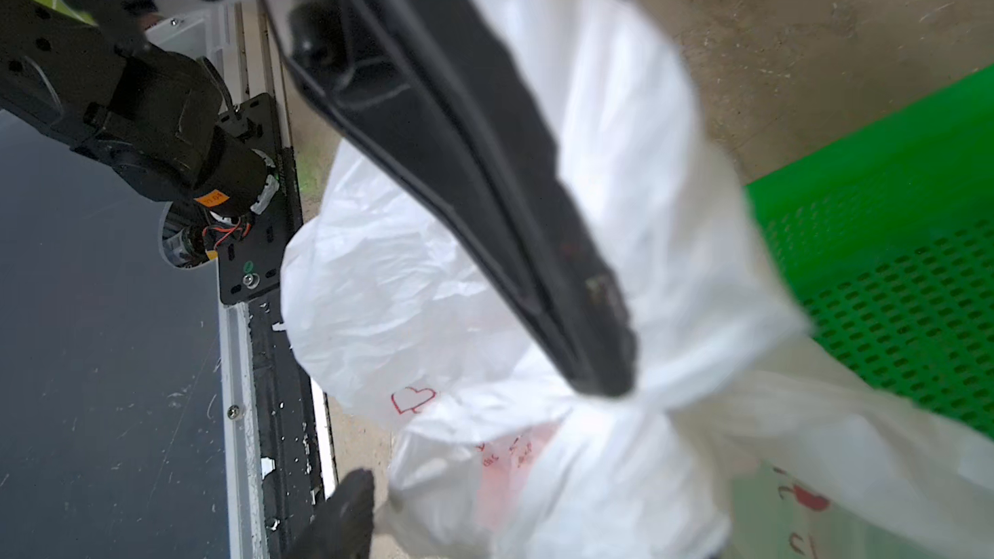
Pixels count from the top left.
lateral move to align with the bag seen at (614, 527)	right 1.6 cm
